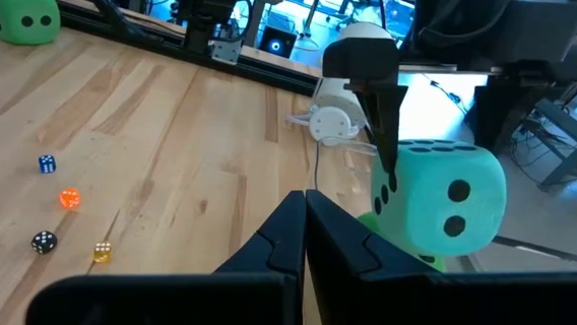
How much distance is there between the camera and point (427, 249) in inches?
10.14

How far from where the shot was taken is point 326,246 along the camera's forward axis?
8.4 centimetres

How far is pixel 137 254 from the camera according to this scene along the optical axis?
1.013ft

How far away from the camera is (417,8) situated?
0.241 meters

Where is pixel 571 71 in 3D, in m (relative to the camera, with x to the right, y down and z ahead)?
(0.201, -0.065, 0.237)

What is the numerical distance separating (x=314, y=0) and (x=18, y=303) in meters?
3.934

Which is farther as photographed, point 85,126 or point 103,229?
point 85,126

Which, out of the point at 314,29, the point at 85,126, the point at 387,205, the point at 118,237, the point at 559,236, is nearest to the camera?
the point at 387,205

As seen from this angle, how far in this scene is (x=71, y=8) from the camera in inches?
24.67

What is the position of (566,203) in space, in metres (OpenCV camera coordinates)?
(2.284, 0.337, 2.768)

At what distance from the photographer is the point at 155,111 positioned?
19.27 inches

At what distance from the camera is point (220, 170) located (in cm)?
43.8

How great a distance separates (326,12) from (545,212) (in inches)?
110.52

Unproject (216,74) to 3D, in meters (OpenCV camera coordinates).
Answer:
(-0.142, -0.174, 0.648)

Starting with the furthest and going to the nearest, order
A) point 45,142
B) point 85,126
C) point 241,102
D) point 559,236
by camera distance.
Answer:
point 559,236, point 241,102, point 85,126, point 45,142

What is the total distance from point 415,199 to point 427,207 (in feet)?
0.033

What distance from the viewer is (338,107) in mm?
545

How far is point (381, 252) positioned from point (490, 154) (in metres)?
0.226

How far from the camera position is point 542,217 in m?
2.453

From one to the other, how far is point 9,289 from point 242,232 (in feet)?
0.670

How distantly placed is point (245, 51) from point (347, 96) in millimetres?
335

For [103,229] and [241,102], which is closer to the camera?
[103,229]

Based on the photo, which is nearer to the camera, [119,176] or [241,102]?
[119,176]
